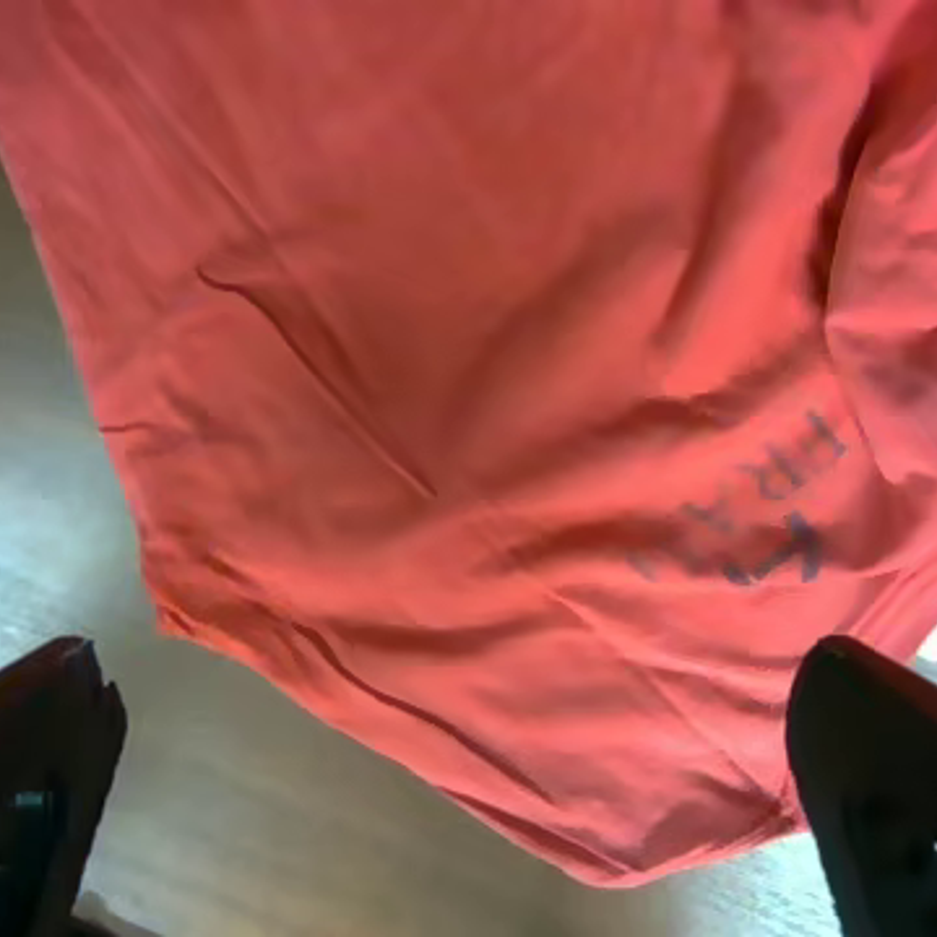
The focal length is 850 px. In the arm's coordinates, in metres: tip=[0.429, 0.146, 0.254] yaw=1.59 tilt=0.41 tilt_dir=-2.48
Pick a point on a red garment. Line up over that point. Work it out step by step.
Red garment: at (576, 290)
Where the gripper would land: (613, 484)
Error right in the image ≈ -0.015 m
Error up in the image ≈ 0.078 m
Image right, in the arm's axes = (cos(yaw), sin(yaw)) = (cos(1.59), sin(1.59)) = (-0.019, 1.000)
Image up, in the arm's axes = (-sin(yaw), cos(yaw)) = (-1.000, -0.019)
Move = error right × image right + error up × image up = -0.015 × (-0.019, 1.000) + 0.078 × (-1.000, -0.019) = (-0.078, -0.016) m
Goal = tip + move = (0.429, 0.146) + (-0.078, -0.016) = (0.351, 0.130) m
Length of the move = √((-0.078)² + (-0.016)²) = 0.080 m
Lined up to begin with (within 0.02 m)? 0.080 ≥ 0.02, so no
